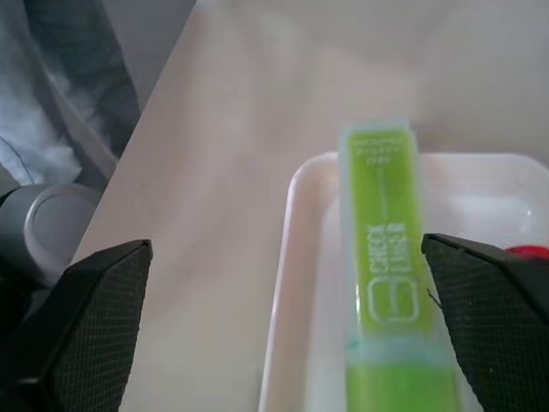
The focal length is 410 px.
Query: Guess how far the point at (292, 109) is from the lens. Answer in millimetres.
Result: 194 millimetres
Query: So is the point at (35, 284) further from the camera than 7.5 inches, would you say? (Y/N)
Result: Y
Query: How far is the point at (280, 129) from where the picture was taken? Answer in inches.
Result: 7.4 inches
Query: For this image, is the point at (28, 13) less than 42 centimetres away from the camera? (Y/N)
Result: N
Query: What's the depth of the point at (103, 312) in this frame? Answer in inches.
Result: 2.7 inches
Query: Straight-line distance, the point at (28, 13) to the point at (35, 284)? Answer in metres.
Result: 0.544 metres
